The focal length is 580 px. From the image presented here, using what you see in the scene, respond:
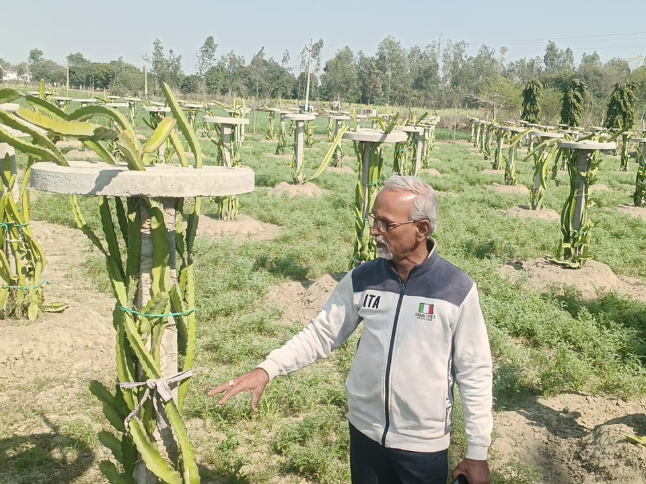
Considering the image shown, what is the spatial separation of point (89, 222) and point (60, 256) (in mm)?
1844

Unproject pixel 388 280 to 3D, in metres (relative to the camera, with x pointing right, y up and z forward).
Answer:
(0.23, -0.14, 2.03)

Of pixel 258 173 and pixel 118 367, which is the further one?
pixel 258 173

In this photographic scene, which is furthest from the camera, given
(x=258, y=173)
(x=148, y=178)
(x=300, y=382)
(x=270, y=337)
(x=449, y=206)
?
(x=258, y=173)

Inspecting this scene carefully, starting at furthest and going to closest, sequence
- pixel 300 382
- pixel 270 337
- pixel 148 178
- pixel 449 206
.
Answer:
1. pixel 449 206
2. pixel 270 337
3. pixel 300 382
4. pixel 148 178

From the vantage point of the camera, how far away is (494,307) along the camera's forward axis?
5.67 m

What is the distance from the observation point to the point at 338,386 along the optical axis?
4.14 metres

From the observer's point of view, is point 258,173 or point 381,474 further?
point 258,173

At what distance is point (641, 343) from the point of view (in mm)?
4989

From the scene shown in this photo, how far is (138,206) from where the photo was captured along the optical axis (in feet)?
7.10

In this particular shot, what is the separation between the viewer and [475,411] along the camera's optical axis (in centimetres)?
193

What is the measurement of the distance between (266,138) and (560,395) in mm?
21647

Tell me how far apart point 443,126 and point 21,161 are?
3286cm

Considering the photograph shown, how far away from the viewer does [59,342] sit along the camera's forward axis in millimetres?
4706

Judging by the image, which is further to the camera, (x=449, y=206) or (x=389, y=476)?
(x=449, y=206)

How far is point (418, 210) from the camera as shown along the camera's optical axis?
6.38ft

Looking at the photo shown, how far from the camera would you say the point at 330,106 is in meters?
36.5

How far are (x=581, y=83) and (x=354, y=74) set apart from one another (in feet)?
149

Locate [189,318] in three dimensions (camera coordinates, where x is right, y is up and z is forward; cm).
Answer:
(-51, -30, 229)

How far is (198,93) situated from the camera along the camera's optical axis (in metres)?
51.3

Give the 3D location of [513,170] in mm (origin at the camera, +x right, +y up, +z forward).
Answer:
(4763, 1796, 14212)

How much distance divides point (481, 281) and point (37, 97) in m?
5.34

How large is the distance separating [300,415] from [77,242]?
536 centimetres
